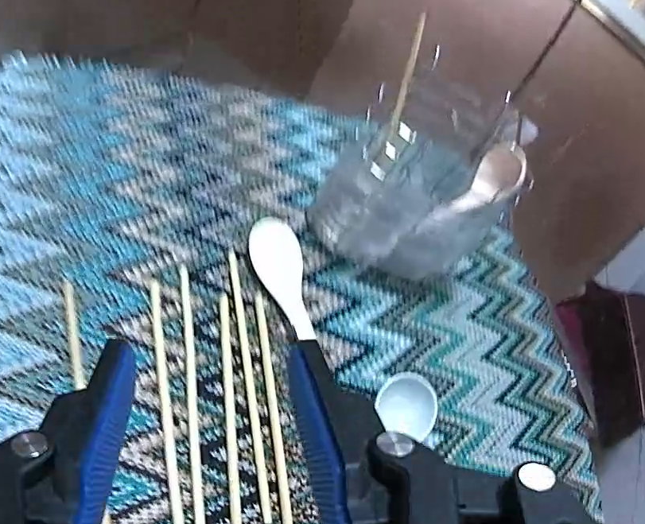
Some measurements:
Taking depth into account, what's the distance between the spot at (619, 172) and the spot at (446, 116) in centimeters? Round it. 88 cm
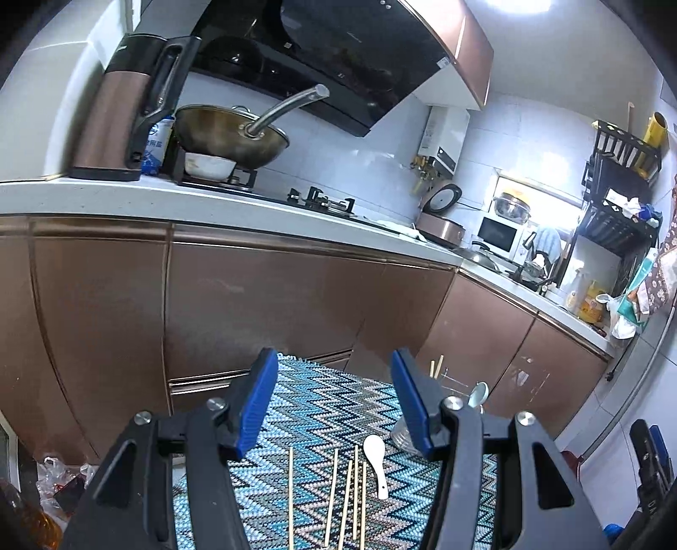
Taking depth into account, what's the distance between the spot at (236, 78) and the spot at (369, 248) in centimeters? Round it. 76 cm
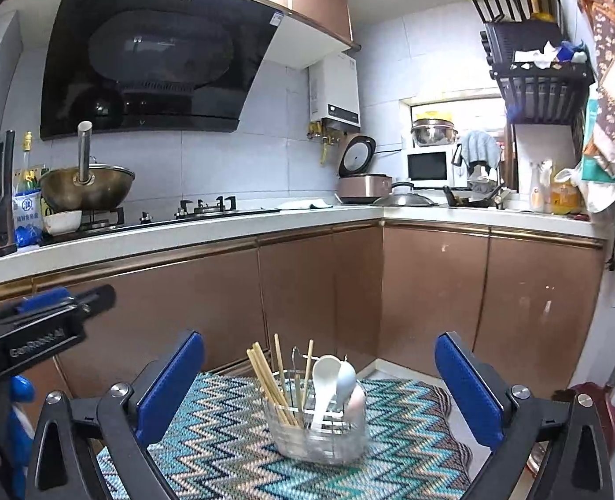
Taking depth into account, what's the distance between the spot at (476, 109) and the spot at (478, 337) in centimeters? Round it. 127 cm
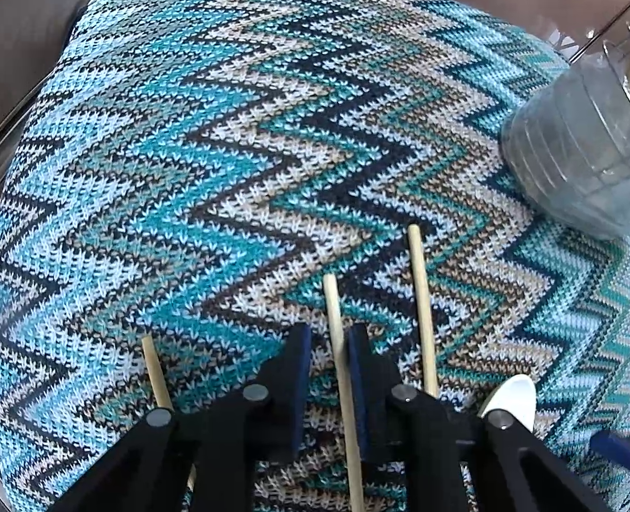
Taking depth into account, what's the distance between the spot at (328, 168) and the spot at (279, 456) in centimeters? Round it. 12 cm
